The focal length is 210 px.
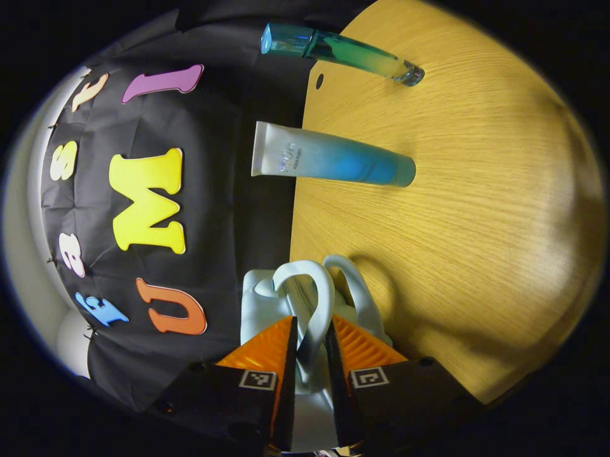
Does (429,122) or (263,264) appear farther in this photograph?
(263,264)

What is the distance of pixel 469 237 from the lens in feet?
0.307

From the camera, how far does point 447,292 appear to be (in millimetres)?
106

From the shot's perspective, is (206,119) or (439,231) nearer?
(439,231)

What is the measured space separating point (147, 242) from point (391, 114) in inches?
27.66

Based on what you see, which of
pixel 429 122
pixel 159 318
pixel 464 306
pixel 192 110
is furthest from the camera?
pixel 159 318

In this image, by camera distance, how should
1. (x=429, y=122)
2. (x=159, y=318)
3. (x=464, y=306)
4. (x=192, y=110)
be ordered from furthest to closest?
(x=159, y=318)
(x=192, y=110)
(x=429, y=122)
(x=464, y=306)

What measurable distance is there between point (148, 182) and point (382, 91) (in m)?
0.628

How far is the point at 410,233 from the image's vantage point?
149mm

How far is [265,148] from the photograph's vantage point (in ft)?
0.357

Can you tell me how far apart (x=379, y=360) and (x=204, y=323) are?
75.9 centimetres

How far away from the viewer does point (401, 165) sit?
0.446 ft

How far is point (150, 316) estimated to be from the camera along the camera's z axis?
56.6cm

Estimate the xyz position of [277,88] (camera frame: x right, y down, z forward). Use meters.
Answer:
(-0.089, -0.498, 0.489)

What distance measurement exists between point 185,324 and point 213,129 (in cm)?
76.9

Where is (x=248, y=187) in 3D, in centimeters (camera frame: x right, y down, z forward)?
(-16.0, -13.1, 54.5)

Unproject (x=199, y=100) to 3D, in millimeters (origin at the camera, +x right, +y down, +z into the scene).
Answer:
(-322, -441, 436)

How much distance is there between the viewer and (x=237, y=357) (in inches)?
2.93

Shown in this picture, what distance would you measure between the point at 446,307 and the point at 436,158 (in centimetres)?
12.0

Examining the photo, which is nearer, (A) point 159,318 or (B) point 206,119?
(B) point 206,119

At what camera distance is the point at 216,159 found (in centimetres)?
49.8

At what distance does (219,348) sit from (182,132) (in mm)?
904

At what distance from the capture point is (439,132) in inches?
4.30
